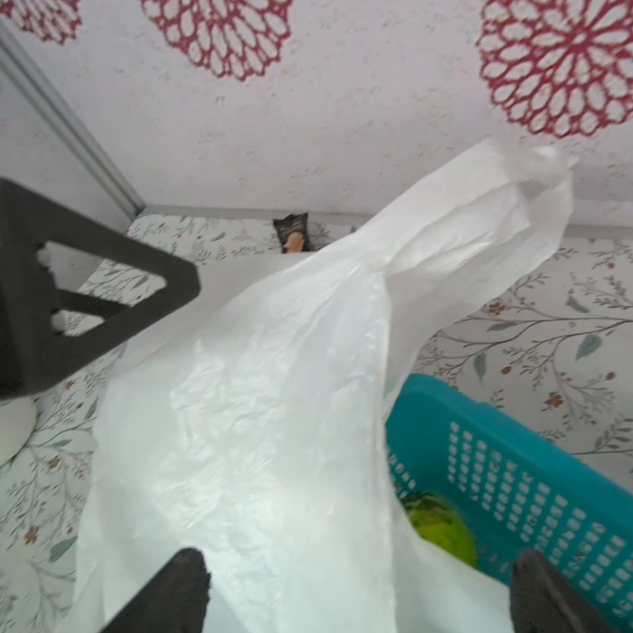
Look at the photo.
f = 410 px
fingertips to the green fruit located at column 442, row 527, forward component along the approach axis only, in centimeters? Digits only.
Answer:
13
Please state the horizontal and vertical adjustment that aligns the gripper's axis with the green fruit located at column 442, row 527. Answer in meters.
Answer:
0.05 to the right and 0.14 down
